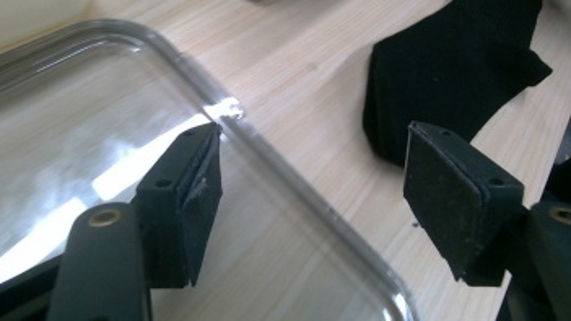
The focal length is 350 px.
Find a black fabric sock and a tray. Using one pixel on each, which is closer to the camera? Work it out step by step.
Black fabric sock: at (457, 64), depth ≈ 23.4 cm
Tray: at (61, 118), depth ≈ 13.8 cm
Compare the depths: 13.8 < 23.4
Closer to the camera: tray
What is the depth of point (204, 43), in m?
0.178
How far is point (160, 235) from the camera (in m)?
0.069
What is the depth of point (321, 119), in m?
0.182
